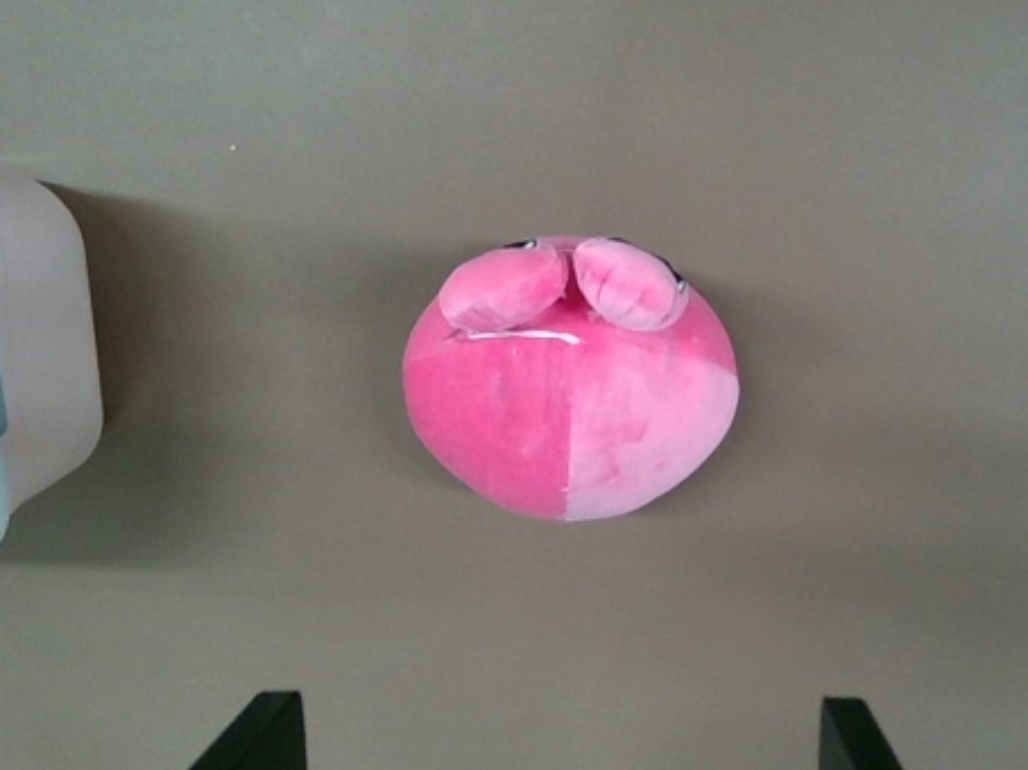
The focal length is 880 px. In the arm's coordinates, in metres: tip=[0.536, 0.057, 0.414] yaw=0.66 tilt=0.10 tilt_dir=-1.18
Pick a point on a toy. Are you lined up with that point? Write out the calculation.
Toy: at (571, 386)
Spot straight below the gripper: (618, 397)
Gap right in the image ≈ -0.022 m
Gap up in the image ≈ 0.007 m
Image right, in the arm's axes = (cos(yaw), sin(yaw)) = (cos(0.66), sin(0.66)) = (0.790, 0.613)
Image up, in the arm's axes = (-sin(yaw), cos(yaw)) = (-0.613, 0.790)
Move = gap right * image right + gap up * image up = -0.022 * (0.790, 0.613) + 0.007 * (-0.613, 0.790) = (-0.022, -0.008) m
Goal = tip + move = (0.536, 0.057) + (-0.022, -0.008) = (0.514, 0.049) m
Distance to move = sqrt((-0.022)^2 + (-0.008)^2) = 0.023 m
Lined up (within 0.02 m)? 0.023 >= 0.02, so no
